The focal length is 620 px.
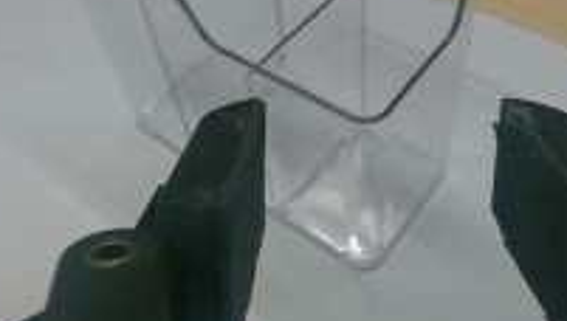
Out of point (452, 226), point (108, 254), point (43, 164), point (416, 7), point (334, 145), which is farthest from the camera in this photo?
point (43, 164)

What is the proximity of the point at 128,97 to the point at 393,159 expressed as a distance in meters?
0.127

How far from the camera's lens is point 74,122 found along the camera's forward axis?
27.9 centimetres

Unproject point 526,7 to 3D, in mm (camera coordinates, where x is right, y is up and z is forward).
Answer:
(135, 85, 326)

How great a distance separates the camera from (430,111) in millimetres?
188

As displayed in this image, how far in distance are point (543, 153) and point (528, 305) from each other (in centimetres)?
14.6

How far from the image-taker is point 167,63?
0.678ft

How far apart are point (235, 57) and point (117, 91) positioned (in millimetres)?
133

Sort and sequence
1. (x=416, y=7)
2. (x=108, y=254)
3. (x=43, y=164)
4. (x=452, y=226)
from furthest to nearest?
(x=43, y=164) → (x=452, y=226) → (x=416, y=7) → (x=108, y=254)

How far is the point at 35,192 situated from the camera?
25.8cm

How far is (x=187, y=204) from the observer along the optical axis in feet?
0.236

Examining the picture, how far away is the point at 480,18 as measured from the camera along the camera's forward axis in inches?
11.51

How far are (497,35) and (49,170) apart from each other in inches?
8.32

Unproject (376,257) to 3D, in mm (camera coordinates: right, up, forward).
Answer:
(33, -34, 220)

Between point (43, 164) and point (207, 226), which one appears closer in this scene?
point (207, 226)

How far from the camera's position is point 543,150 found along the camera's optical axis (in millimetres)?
81

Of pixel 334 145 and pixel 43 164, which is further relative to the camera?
pixel 43 164

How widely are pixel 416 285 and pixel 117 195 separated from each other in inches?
4.83

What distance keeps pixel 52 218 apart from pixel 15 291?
0.101 ft

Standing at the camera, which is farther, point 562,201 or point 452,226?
point 452,226

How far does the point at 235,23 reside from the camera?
0.247 meters

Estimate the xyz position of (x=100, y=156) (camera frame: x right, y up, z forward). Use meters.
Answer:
(-0.077, 0.002, 0.267)

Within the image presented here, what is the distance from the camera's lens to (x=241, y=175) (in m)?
0.081
